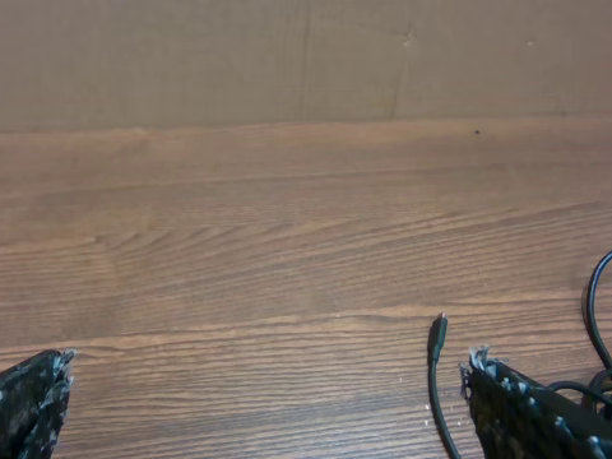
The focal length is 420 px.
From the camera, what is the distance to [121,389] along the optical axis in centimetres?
25.7

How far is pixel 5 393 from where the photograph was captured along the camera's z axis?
2.77 inches

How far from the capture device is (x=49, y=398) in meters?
0.084

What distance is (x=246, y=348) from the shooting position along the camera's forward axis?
0.951 ft

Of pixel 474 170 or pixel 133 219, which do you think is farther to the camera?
pixel 474 170

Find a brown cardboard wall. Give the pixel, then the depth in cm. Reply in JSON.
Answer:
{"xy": [247, 58], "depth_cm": 55.7}

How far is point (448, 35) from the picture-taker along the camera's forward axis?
0.600 metres

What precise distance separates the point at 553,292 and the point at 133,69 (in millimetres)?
538

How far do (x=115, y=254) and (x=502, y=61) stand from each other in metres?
0.610

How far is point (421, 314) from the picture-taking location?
1.077ft

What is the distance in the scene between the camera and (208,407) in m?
0.253

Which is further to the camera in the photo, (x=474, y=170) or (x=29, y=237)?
(x=474, y=170)

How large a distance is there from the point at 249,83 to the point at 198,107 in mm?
80

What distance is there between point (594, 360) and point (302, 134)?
0.412 metres

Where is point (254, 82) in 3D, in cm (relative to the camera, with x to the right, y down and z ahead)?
(-7.3, -20.6, 57.7)

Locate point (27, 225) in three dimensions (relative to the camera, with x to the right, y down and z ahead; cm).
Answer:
(-27.1, -0.4, 38.2)

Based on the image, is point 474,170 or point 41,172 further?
point 474,170

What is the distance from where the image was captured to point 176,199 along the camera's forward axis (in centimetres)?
43.4
